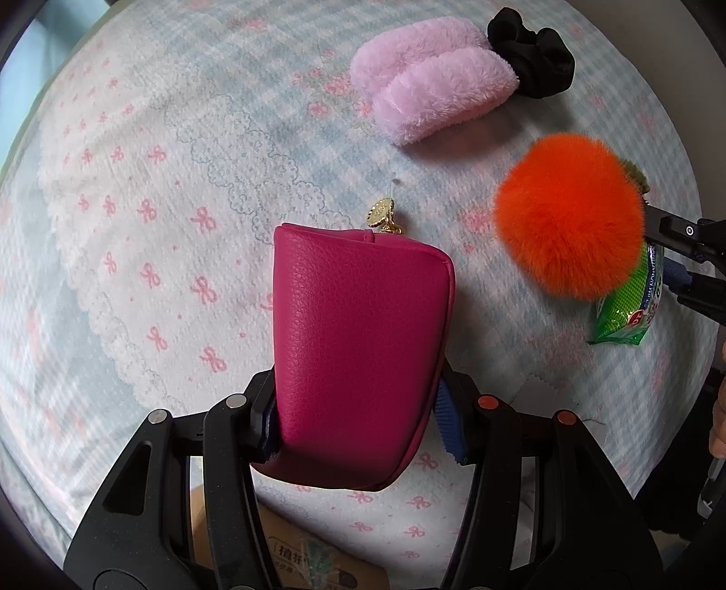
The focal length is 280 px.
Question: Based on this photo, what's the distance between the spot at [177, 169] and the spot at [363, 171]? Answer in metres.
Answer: approximately 0.115 m

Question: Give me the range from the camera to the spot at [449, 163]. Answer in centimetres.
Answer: approximately 14.1 cm

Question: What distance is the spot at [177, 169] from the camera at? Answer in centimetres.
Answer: approximately 13.4 cm

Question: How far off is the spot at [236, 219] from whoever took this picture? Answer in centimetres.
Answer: approximately 13.8 cm

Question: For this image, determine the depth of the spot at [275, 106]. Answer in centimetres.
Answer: approximately 13.7 cm

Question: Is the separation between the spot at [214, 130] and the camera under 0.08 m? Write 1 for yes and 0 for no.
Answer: 0

